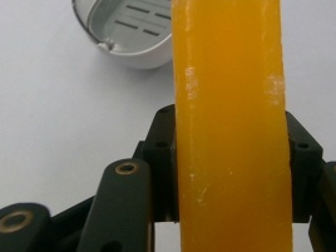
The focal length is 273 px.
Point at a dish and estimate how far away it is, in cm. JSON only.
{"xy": [125, 22], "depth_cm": 20.2}
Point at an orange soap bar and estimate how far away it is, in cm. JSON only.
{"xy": [230, 128], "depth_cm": 7.8}
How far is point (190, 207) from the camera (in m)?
0.077
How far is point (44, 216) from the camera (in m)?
0.060
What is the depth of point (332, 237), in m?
0.073
